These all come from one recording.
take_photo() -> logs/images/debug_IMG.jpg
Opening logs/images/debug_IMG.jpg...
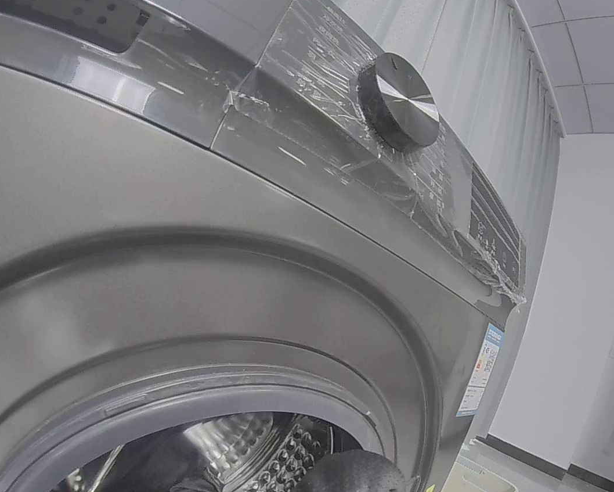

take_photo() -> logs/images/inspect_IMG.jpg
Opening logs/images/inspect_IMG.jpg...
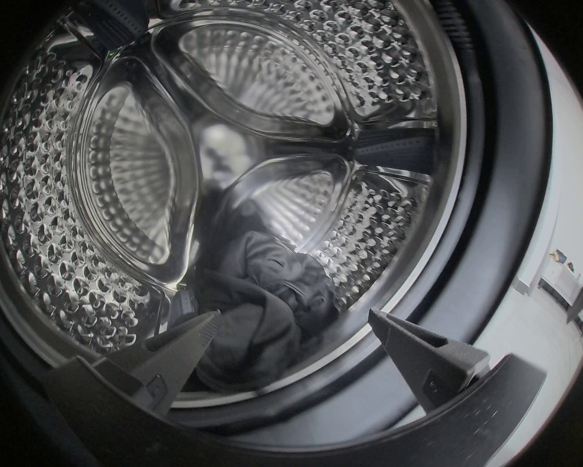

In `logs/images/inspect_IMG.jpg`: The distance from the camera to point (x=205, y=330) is 7.5 centimetres.
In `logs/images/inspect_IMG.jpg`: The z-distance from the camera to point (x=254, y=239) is 24.7 centimetres.
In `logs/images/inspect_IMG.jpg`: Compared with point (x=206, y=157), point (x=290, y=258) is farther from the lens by 6.8 centimetres.
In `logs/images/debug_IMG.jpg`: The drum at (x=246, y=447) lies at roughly 47.0 centimetres from the camera.
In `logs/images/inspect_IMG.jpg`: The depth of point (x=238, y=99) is 16.4 centimetres.
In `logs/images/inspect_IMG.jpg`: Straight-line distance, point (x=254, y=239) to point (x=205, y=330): 17.8 centimetres.
